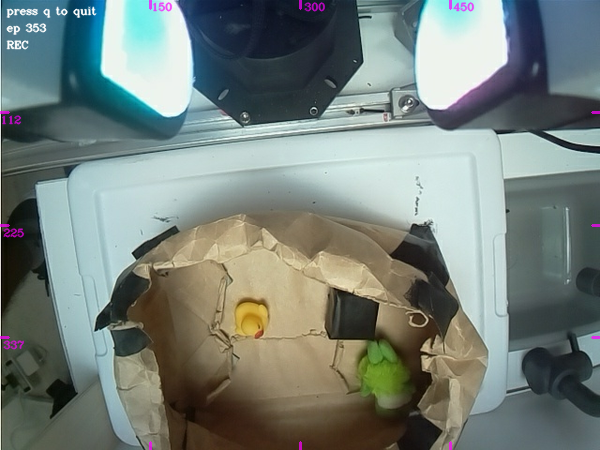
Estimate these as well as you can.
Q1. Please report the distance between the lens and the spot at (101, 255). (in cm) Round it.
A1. About 30 cm from the camera.

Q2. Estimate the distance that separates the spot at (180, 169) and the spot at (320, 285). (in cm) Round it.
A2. Somewhere around 17 cm.

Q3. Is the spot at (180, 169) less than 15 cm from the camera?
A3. No

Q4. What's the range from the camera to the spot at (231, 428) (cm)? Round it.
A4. Depth: 29 cm.

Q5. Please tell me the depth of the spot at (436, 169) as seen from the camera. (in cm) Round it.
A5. It's 30 cm away.

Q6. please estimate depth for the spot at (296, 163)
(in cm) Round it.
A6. Approximately 29 cm.

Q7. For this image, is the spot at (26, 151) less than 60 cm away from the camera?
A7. Yes

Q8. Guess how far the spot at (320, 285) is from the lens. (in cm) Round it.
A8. 30 cm.

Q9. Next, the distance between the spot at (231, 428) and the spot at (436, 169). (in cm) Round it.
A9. That's roughly 32 cm.

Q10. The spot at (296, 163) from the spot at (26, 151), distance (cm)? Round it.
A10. Looks like 28 cm.

